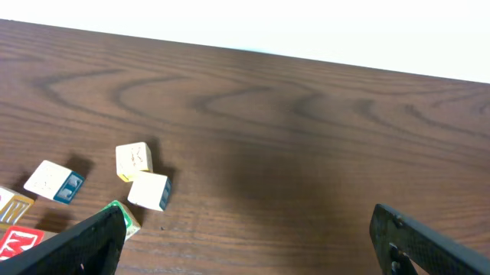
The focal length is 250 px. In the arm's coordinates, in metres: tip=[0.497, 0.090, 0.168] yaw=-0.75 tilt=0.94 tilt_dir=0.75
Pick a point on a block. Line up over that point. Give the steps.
Block: pixel (55, 182)
Where the gripper would land: (225, 256)
Offset right in the image ≈ -0.164 m
Offset up in the image ≈ 0.057 m
Image right, in the arm's axes = (cos(yaw), sin(yaw)) = (cos(-0.75), sin(-0.75)) = (0.732, -0.682)
Image up, in the arm's axes = (-sin(yaw), cos(yaw)) = (0.682, 0.732)
Move = offset right * image right + offset up * image up = -0.164 * (0.732, -0.682) + 0.057 * (0.682, 0.732) = (-0.081, 0.154) m
New position = tip + move = (0.497, 0.090) + (-0.081, 0.154) = (0.416, 0.244) m
Distance to move = sqrt((-0.081)^2 + 0.154^2) = 0.174 m
Lined up to begin with (within 0.02 m)? 0.174 >= 0.02, so no
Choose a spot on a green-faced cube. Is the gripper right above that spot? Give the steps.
Green-faced cube: pixel (133, 226)
Where the gripper would land: (225, 256)
Offset right in the image ≈ -0.088 m
Offset up in the image ≈ 0.022 m
Image right, in the arm's axes = (cos(yaw), sin(yaw)) = (cos(-0.75), sin(-0.75)) = (0.732, -0.682)
Image up, in the arm's axes = (-sin(yaw), cos(yaw)) = (0.682, 0.732)
Move = offset right * image right + offset up * image up = -0.088 * (0.732, -0.682) + 0.022 * (0.682, 0.732) = (-0.049, 0.076) m
New position = tip + move = (0.497, 0.090) + (-0.049, 0.076) = (0.448, 0.166) m
Distance to move = sqrt((-0.049)^2 + 0.076^2) = 0.090 m
Lined up (within 0.02 m)? 0.090 >= 0.02, so no
